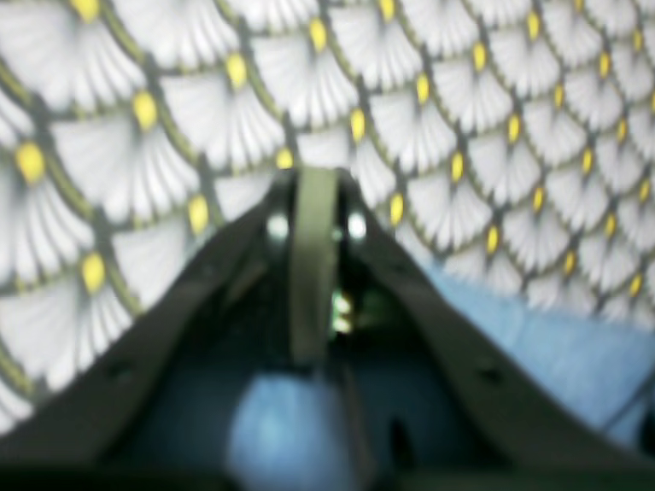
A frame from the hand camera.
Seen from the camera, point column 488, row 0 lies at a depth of 156 mm.
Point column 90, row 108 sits 102 mm from the camera.
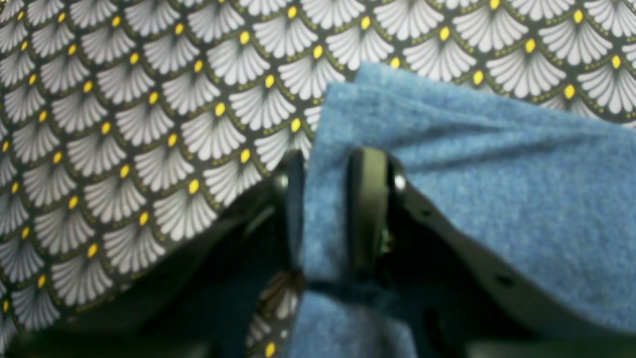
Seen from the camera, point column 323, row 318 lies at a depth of 112 mm.
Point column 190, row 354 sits 39 mm from the camera.
